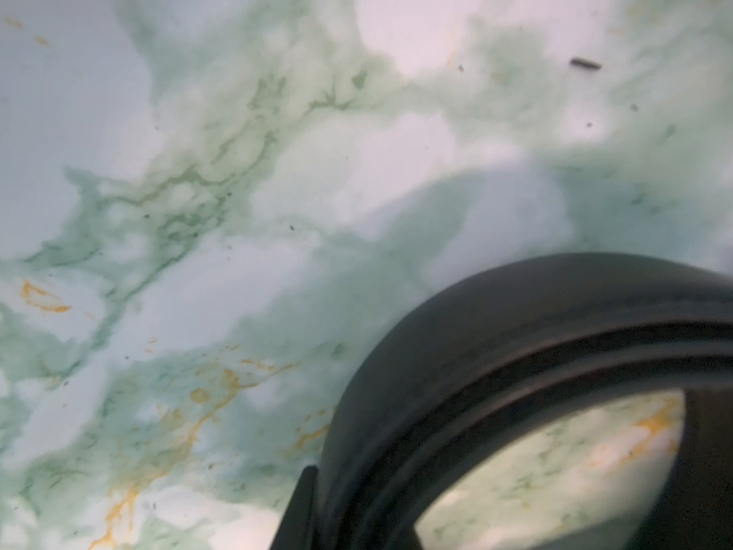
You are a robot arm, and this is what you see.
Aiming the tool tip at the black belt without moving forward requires 108 mm to the right and 13 mm down.
